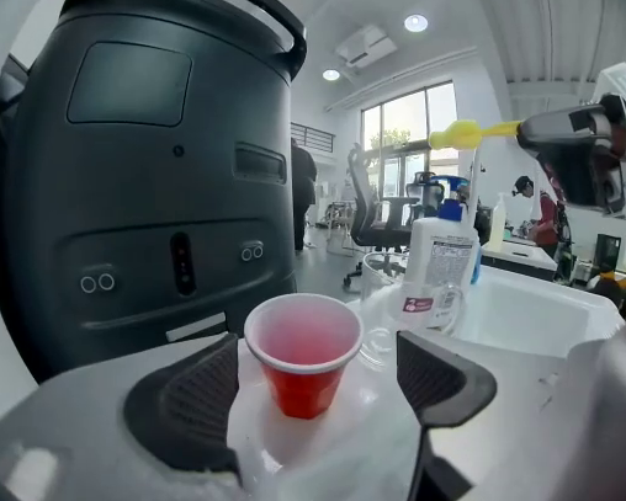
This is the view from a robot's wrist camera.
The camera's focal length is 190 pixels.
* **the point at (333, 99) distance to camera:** 5.46m
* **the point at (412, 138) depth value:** 4.40m
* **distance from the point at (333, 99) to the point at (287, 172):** 7.33m
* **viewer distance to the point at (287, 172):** 0.38m
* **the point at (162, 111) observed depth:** 0.16m
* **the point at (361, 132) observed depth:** 5.68m
